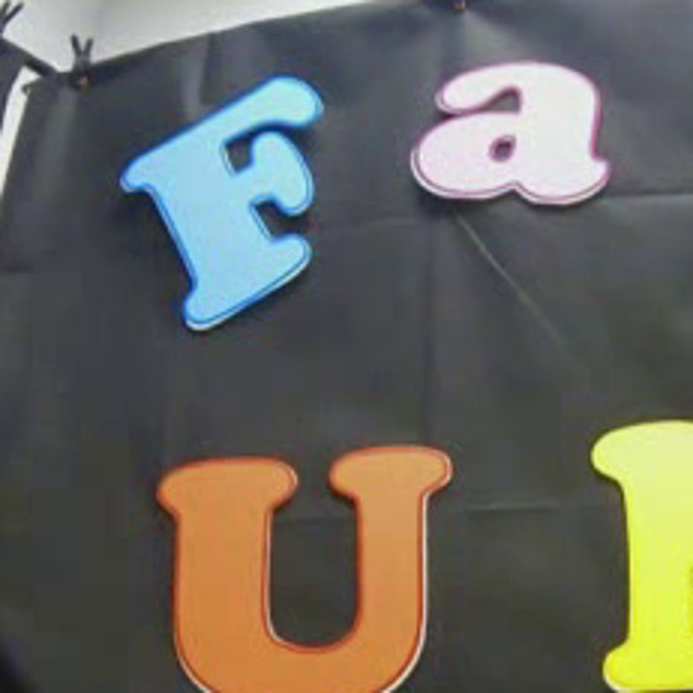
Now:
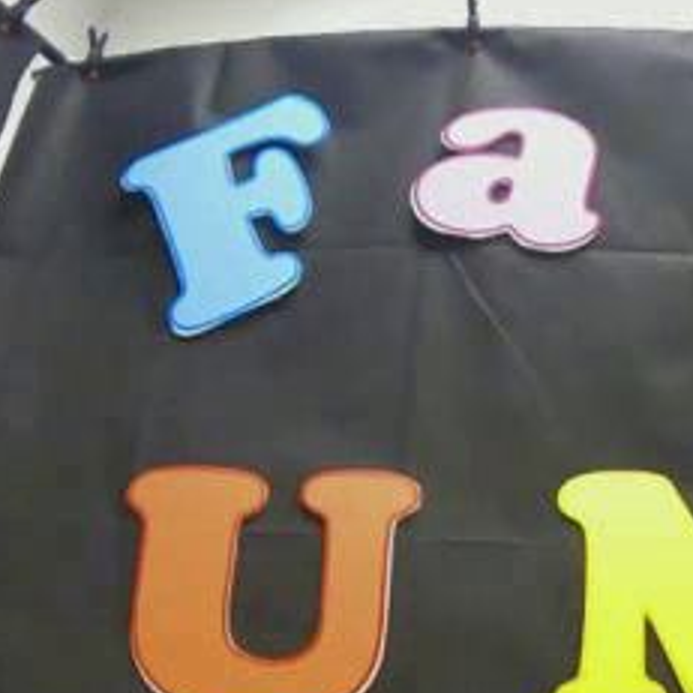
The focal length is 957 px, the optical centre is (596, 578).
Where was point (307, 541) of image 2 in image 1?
[340, 524]
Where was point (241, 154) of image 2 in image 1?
[236, 142]
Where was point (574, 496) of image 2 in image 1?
[609, 453]
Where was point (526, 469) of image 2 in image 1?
[557, 430]
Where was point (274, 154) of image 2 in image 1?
[270, 138]
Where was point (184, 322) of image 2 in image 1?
[198, 316]
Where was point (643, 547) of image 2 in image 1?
[685, 500]
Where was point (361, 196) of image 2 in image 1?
[362, 170]
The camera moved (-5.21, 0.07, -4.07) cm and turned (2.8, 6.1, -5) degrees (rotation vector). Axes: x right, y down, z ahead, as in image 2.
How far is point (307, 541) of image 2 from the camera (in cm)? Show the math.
Match in image 1: (340, 524)
Lens distortion: too large to triangulate
Depth by eye ≈ 92.1 cm
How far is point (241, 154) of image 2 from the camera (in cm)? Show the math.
Match in image 1: (236, 142)
Lens distortion: too large to triangulate
Depth by eye ≈ 100.6 cm
